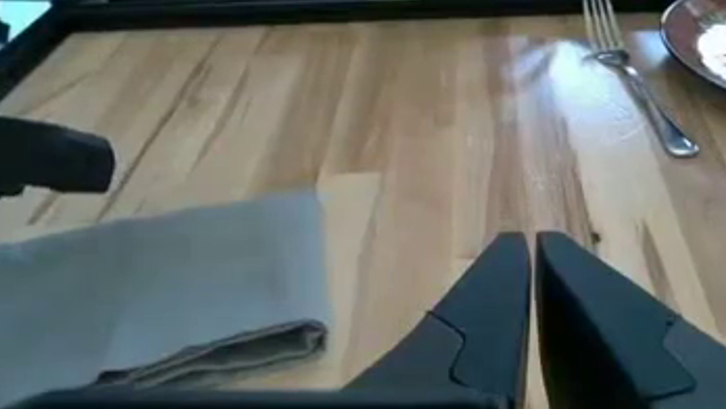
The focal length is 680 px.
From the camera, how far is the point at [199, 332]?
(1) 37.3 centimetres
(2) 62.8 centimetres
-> 1
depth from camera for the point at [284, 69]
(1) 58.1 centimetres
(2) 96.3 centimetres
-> 1
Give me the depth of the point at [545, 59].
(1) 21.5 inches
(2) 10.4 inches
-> 1
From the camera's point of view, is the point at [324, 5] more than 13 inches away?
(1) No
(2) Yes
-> 2
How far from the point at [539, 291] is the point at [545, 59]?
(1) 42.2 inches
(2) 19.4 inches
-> 2
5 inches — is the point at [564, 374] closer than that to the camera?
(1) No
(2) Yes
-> 2
